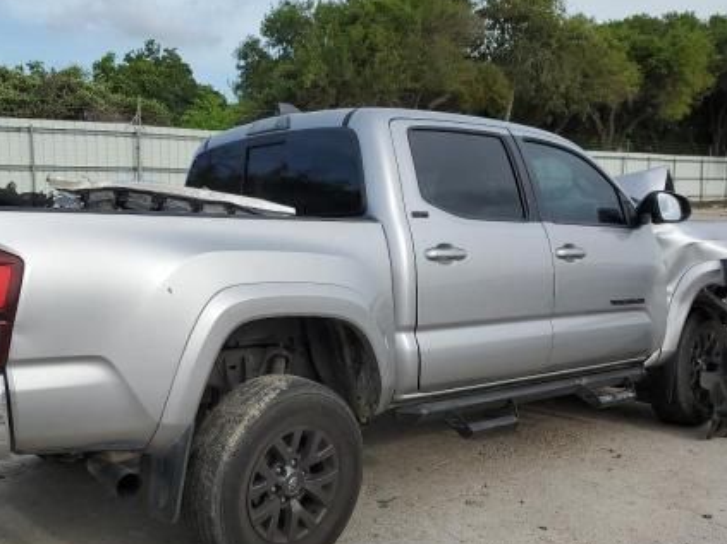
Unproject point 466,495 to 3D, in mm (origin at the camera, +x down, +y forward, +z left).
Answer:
(1131, 4619, -522)

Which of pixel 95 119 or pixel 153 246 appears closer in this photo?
pixel 153 246

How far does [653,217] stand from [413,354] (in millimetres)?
2002

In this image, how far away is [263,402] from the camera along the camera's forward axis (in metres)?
3.40

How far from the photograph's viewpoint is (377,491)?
4.62 meters

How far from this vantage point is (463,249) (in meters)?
4.25

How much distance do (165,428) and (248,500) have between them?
0.45 m

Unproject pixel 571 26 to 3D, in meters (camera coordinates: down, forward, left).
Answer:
(-10.59, 40.74, -8.96)

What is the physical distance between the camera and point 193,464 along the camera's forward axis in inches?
132

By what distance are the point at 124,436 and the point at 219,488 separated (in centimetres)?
40

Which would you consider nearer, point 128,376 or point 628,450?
point 128,376

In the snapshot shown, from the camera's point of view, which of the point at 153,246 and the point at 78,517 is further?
the point at 78,517

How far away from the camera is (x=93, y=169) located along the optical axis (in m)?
19.0

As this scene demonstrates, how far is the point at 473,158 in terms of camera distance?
4586mm

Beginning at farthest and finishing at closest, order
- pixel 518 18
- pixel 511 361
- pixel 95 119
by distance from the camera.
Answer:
pixel 518 18, pixel 95 119, pixel 511 361

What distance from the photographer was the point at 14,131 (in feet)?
58.4

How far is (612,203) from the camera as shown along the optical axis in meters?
5.33

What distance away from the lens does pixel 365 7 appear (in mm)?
35694

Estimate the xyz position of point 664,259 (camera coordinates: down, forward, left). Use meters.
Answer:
(-0.07, 5.54, -1.78)

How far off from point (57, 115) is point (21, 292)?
25.9 m

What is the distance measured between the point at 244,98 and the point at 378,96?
7.38m

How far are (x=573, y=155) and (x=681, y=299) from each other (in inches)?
45.2

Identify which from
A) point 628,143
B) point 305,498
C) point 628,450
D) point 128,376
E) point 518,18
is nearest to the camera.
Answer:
point 128,376
